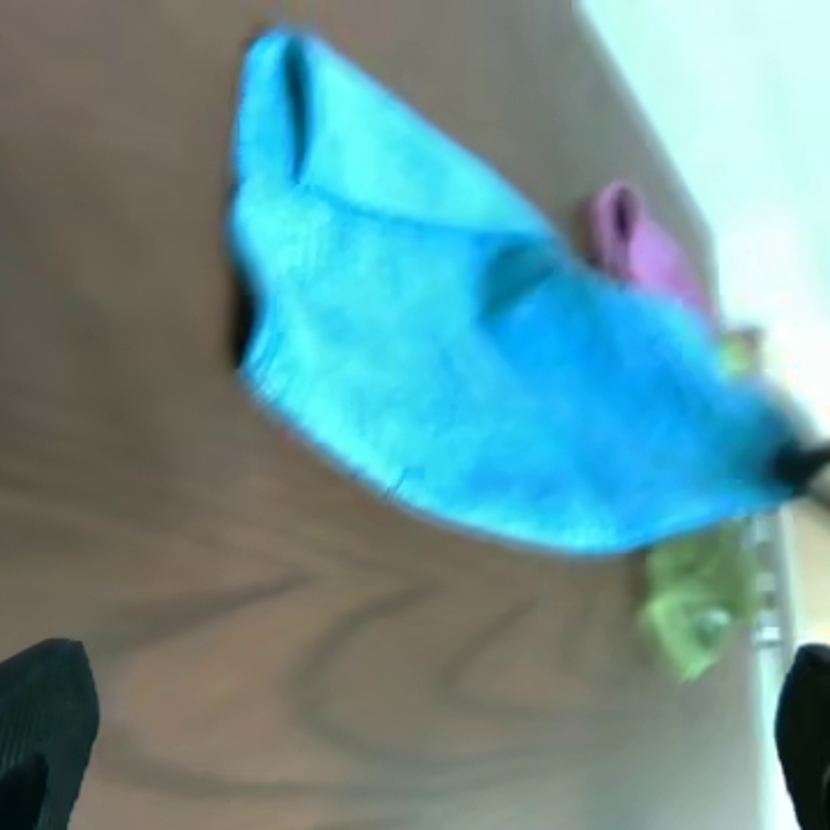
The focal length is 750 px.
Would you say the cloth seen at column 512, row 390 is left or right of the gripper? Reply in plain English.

For the cloth seen at column 512, row 390, it's right.

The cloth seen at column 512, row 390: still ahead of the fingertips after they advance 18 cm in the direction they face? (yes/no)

yes

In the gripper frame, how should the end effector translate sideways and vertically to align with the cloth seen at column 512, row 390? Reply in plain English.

Move 4.1 cm right and 7.9 cm down.

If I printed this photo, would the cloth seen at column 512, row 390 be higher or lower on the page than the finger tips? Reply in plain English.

The cloth seen at column 512, row 390 is higher in the photo.

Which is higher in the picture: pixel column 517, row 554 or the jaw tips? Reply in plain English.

In the picture, pixel column 517, row 554 appears higher than the jaw tips.

